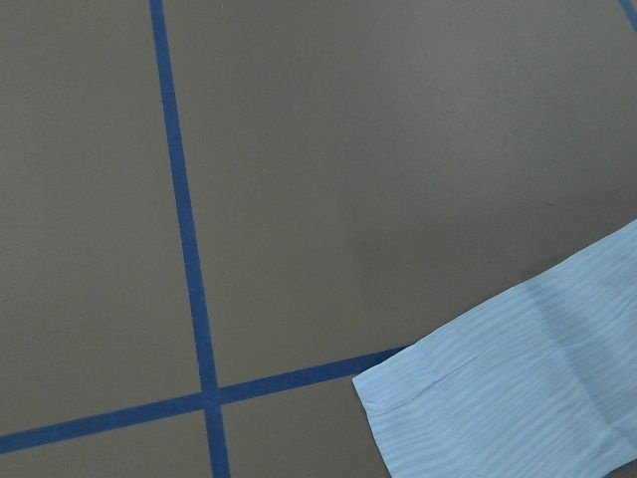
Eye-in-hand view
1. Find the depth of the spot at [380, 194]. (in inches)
around 13.0 inches
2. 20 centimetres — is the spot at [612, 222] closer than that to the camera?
no
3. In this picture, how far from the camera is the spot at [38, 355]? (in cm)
around 28.3 centimetres
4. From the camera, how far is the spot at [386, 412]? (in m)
around 0.284 metres
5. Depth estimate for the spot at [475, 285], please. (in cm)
around 31.5 centimetres
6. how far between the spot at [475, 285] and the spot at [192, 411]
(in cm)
around 20.0 centimetres
